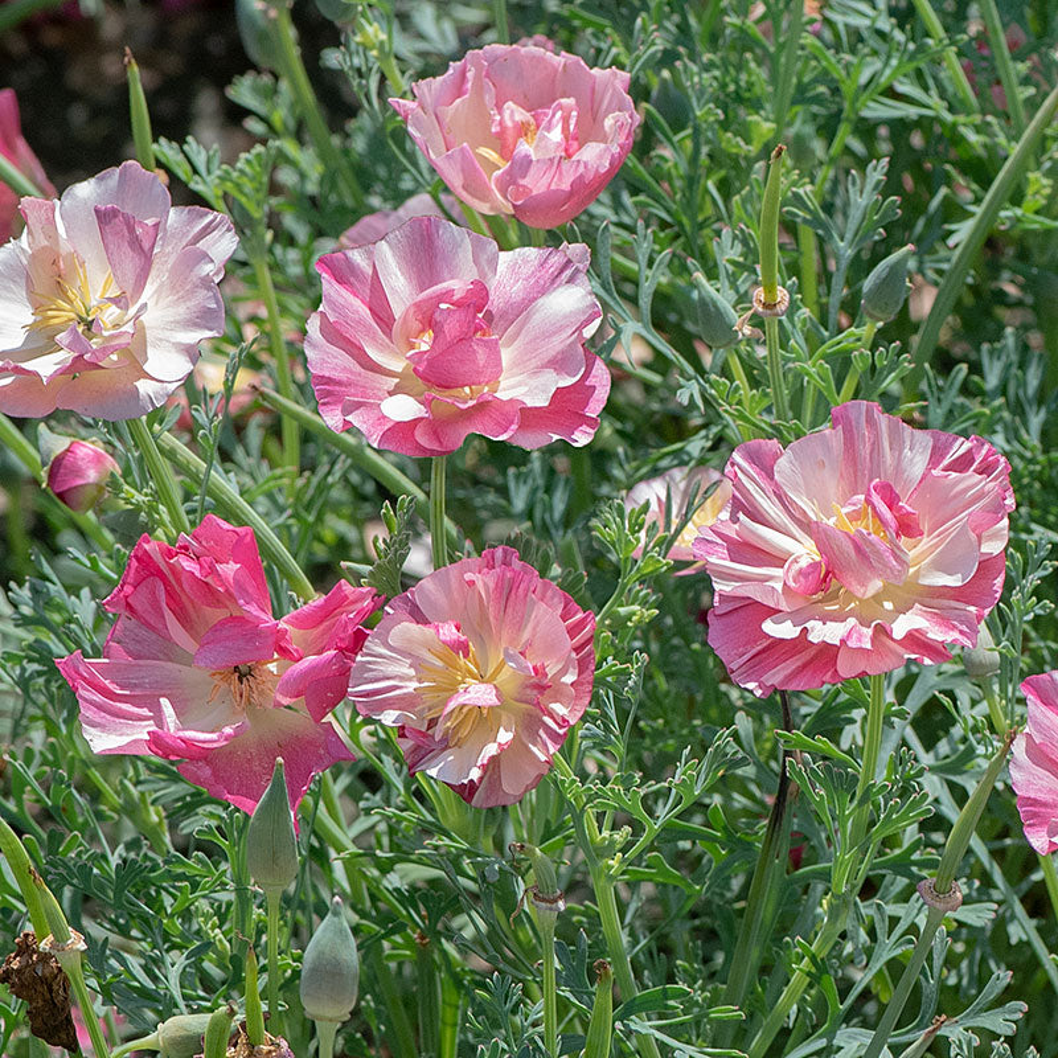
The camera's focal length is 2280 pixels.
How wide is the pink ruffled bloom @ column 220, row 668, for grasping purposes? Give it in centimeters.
Best guess: 4.5 cm.
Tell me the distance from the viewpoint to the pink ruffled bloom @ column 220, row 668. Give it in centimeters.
Looks like 39.7 cm.
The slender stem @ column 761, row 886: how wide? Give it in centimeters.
Around 0.4 cm across.
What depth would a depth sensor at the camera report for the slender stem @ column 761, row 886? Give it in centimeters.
Approximately 43.6 cm.
